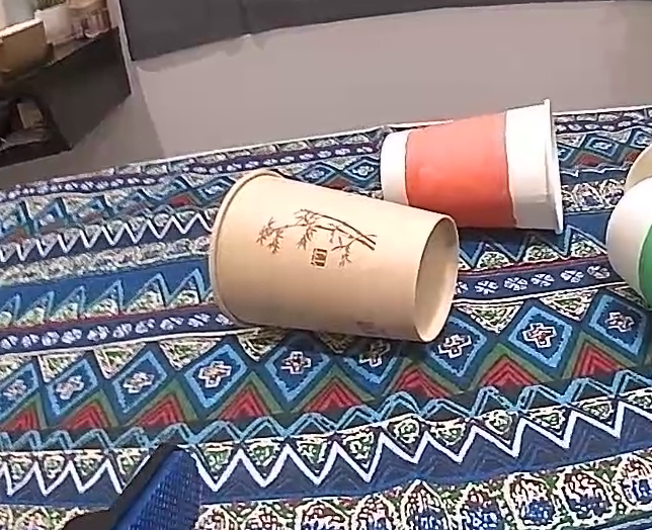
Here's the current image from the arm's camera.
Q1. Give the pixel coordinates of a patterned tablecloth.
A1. x=348, y=527

